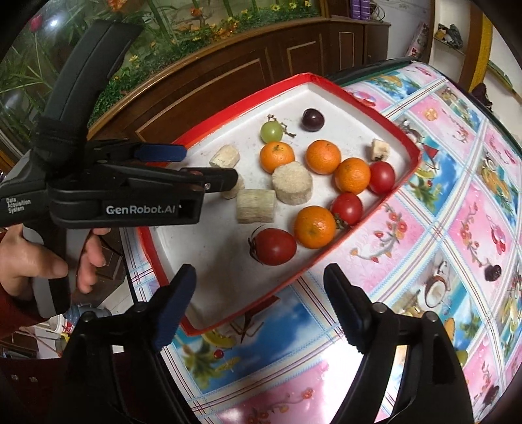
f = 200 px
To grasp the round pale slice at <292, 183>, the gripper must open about 1.3 in.
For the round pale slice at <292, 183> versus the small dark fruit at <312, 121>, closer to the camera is the round pale slice.
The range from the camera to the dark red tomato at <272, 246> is 5.9 in.
